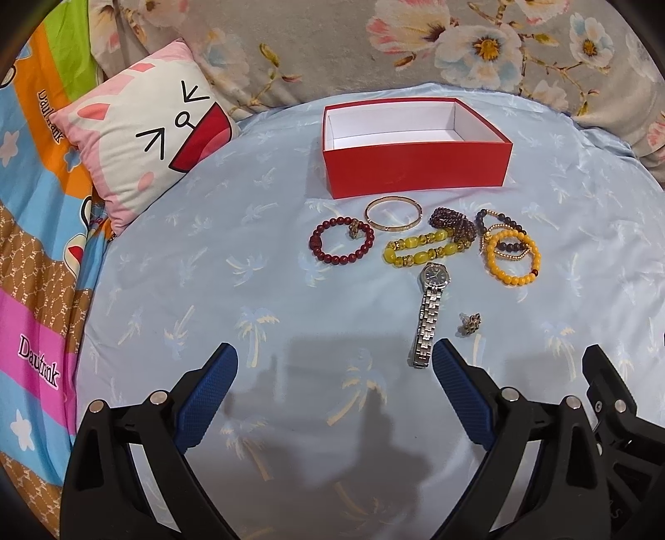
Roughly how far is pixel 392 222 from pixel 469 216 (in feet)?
0.285

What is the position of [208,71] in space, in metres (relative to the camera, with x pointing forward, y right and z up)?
(0.440, -0.312, 0.497)

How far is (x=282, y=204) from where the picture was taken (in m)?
0.309

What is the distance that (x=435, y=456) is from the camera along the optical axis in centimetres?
12.4

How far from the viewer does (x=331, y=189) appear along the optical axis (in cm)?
28.5

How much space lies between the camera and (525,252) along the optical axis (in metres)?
0.202

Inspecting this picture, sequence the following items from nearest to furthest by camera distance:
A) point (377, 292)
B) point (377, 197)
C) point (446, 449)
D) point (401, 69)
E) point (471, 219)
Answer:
1. point (446, 449)
2. point (377, 292)
3. point (471, 219)
4. point (377, 197)
5. point (401, 69)

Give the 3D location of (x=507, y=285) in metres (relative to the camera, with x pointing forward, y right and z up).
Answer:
(0.188, 0.154, -0.014)

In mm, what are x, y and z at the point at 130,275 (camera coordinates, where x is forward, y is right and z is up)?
(290, -297, -8)

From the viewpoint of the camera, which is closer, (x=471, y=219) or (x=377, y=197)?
(x=471, y=219)

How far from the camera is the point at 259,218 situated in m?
0.300

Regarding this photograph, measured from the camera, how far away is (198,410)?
0.071 m

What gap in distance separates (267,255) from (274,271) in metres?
0.025

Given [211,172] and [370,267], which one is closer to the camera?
[370,267]

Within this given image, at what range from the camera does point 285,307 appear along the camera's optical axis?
0.216 metres

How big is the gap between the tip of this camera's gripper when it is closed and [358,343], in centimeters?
6.2

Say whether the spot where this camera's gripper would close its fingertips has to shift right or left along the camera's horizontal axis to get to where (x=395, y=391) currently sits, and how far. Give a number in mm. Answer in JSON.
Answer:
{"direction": "right", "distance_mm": 43}

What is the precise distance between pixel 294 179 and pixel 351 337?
0.247 metres

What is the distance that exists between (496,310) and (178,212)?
44.7 cm

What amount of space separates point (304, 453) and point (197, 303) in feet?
0.583

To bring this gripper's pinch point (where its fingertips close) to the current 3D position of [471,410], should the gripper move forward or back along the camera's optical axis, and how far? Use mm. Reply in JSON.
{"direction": "back", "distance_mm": 60}

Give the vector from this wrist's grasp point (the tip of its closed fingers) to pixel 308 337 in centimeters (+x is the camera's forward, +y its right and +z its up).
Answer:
(6.5, -1.9, -1.8)

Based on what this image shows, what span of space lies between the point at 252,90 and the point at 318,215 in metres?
0.468

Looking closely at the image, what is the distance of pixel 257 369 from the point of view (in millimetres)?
184

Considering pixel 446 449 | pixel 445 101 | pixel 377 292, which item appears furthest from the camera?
pixel 445 101

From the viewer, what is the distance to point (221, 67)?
17.03 inches

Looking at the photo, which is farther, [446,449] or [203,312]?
[203,312]
